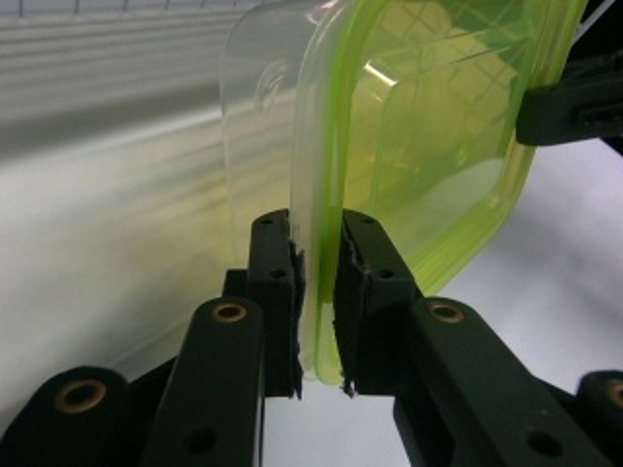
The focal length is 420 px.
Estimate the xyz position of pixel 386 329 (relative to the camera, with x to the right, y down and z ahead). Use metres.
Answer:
(0.013, 0.017, 0.078)

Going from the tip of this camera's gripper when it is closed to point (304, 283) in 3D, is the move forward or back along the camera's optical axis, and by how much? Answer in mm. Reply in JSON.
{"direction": "back", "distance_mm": 23}

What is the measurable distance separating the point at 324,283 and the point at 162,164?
10.1 centimetres

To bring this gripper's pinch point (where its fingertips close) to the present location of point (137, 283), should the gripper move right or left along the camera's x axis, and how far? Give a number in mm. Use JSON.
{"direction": "left", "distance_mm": 55}

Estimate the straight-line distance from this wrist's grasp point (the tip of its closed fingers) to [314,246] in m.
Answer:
0.021

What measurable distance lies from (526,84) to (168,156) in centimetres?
15.3

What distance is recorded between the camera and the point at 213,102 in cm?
20.1

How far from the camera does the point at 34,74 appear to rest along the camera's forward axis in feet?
0.531

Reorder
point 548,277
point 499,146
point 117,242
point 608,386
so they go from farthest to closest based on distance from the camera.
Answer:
point 548,277 > point 499,146 > point 117,242 > point 608,386

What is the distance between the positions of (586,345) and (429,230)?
11.5cm

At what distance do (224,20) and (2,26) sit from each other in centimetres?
12.1

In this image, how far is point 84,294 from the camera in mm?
122

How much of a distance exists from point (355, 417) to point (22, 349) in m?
0.110

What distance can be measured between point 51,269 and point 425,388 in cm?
11.1

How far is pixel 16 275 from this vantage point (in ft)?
0.379

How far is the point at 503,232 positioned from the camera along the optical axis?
268mm

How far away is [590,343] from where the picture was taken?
24.0cm

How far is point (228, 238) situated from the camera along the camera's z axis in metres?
0.158

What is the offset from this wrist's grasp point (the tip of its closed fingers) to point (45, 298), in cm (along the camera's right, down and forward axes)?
(-7.6, 1.1, 0.2)

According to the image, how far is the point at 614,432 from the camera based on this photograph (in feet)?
0.181

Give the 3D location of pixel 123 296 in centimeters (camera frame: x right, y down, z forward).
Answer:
(-5.9, 2.0, 12.7)

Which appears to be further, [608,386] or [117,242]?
[117,242]

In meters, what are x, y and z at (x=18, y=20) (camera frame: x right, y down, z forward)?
(-0.131, -0.095, 0.176)

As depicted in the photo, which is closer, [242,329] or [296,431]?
[242,329]

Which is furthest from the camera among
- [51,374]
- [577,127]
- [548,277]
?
[548,277]

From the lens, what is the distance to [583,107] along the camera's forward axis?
17.6 centimetres

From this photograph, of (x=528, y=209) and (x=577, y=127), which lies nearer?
(x=577, y=127)
